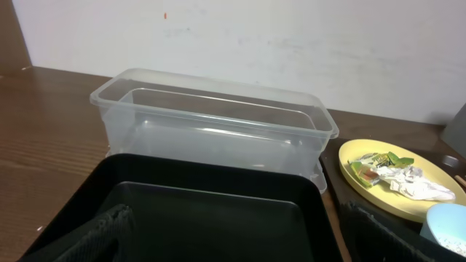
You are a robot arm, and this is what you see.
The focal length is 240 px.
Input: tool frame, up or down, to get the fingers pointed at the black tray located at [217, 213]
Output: Go down.
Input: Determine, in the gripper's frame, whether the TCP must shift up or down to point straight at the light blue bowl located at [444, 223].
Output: Go down.
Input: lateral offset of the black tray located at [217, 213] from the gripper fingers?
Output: 2.1 cm left or so.
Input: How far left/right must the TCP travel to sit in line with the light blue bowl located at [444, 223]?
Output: Probably 25.9 cm right.
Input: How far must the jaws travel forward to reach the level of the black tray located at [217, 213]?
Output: 14.8 cm more.
